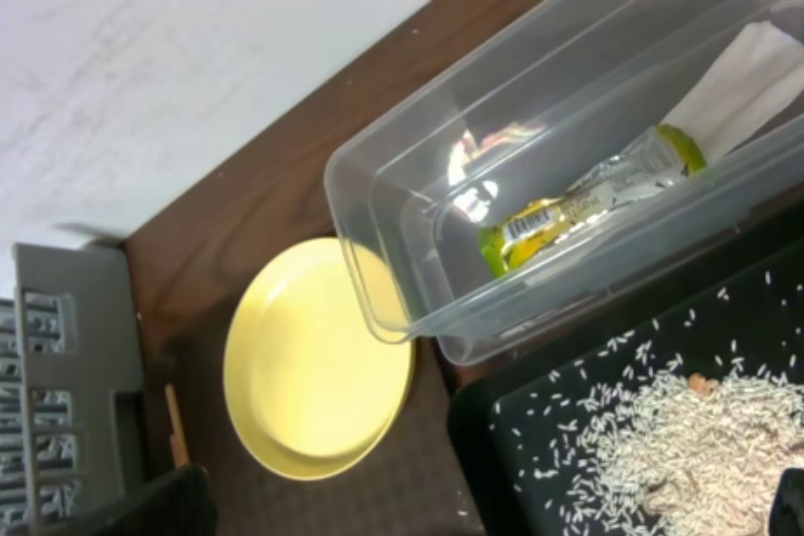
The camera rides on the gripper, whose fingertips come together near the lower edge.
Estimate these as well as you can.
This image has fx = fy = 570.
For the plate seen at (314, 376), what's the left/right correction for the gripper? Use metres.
left: 0.139 m
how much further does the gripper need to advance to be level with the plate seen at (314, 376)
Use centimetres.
31.4 cm
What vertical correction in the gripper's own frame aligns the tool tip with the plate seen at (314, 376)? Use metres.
down: 0.163 m
